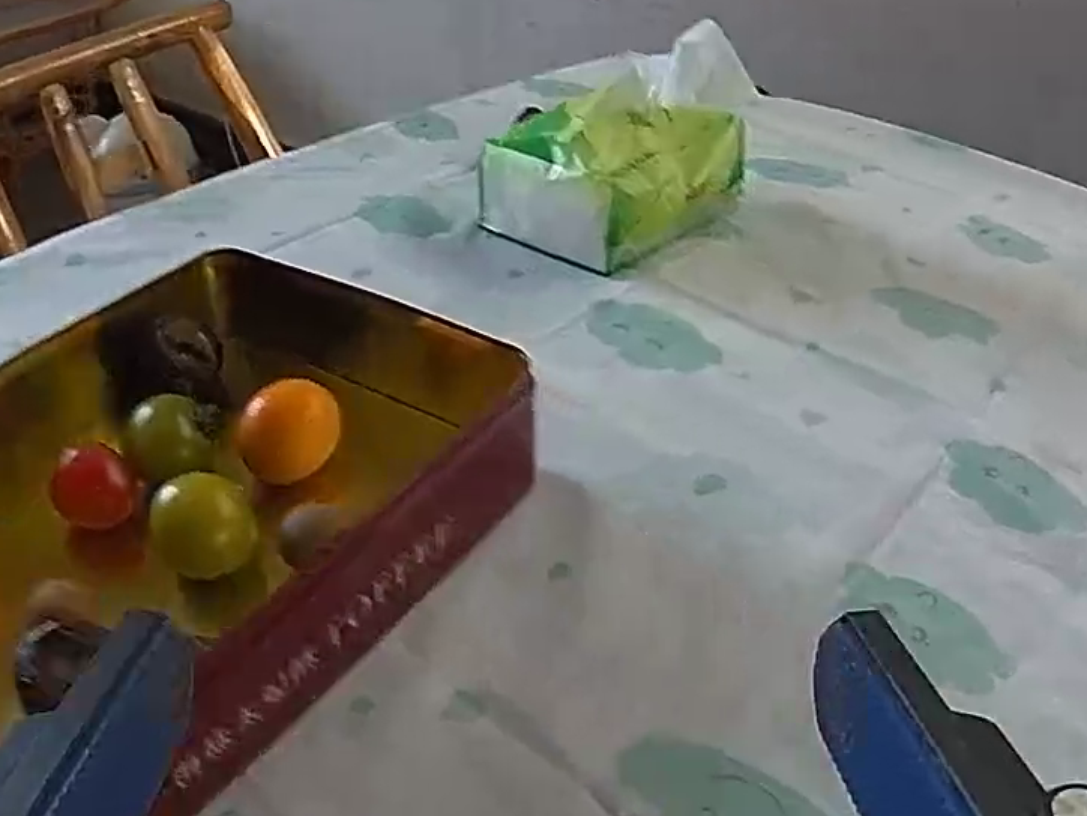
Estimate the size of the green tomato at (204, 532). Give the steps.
Actual size ≈ 3.5 cm
Edge pixels: (204, 472), (204, 579)
Apparent size = 579 − 472 = 107 px
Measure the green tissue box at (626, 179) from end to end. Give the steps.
Actual size ≈ 13.4 cm
Edge pixels: (495, 138), (724, 210)
Apparent size = √((724 − 495)² + (210 − 138)²) = 240 px
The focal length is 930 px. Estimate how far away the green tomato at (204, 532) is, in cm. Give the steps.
Depth = focal length × actual size ÷ apparent size = 930 × 3.5 ÷ 107 = 30.4 cm
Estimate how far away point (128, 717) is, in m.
0.091
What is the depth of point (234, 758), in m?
0.232
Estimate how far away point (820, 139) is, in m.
0.642
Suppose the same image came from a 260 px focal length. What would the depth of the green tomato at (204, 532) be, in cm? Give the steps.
Depth = focal length × actual size ÷ apparent size = 260 × 3.5 ÷ 107 = 8.5 cm
